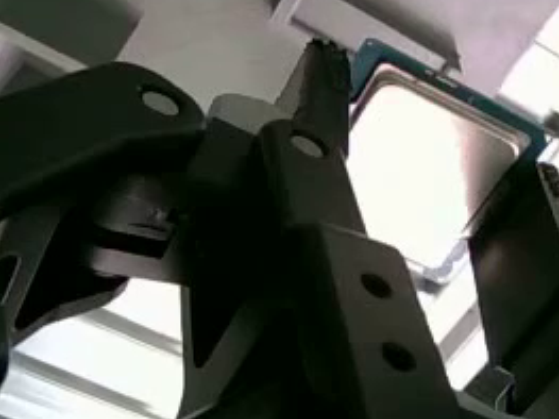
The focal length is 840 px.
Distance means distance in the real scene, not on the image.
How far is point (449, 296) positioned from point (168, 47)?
0.461 ft

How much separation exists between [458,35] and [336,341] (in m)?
0.195

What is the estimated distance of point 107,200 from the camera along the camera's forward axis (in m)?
0.107

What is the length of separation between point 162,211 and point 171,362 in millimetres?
253

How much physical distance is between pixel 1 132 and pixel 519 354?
0.272ft

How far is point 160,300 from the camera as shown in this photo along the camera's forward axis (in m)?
0.336

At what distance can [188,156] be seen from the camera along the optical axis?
0.111 m

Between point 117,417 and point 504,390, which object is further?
point 117,417

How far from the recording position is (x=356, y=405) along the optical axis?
0.240 feet

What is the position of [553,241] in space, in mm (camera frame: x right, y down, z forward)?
(43, 5, 130)

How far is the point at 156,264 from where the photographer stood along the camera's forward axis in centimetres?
11.2

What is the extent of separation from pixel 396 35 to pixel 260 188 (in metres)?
0.156

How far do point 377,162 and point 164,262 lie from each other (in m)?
0.049

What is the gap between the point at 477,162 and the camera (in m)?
0.146

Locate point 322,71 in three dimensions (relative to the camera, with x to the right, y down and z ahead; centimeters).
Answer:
(0.7, -2.3, 13.8)

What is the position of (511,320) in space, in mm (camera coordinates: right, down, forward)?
(38, 18, 134)

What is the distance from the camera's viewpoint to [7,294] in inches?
3.81

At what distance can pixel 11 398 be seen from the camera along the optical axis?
0.374 metres

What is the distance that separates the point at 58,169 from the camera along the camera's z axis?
0.307 ft

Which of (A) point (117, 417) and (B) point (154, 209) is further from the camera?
(A) point (117, 417)
